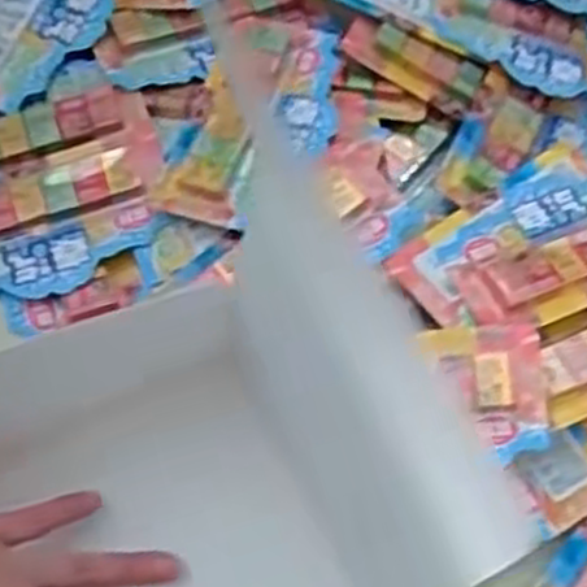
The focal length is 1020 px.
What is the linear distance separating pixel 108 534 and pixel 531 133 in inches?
12.49

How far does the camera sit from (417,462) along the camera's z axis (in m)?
0.49

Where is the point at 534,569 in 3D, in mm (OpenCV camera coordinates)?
(116, 133, 493)

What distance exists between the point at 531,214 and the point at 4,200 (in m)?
0.28

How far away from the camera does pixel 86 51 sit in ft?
1.91

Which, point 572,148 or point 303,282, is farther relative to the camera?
point 572,148

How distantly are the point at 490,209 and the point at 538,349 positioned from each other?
0.09m

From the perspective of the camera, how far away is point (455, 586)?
484 mm

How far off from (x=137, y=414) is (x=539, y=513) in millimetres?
201

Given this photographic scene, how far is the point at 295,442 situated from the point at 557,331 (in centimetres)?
14.6

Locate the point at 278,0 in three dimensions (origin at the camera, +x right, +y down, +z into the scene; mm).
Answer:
(-9, -178, 617)

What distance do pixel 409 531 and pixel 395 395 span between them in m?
0.07

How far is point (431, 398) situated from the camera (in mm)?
492

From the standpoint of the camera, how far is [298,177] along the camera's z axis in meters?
0.53

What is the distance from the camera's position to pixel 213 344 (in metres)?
0.50

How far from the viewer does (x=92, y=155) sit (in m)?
0.55

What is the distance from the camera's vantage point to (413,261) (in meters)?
0.52

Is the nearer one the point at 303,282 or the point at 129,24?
the point at 303,282

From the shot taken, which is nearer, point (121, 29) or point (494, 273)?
point (494, 273)

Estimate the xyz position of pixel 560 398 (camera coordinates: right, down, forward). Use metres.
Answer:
(0.131, 0.051, 0.498)

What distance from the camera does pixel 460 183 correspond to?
0.56 metres
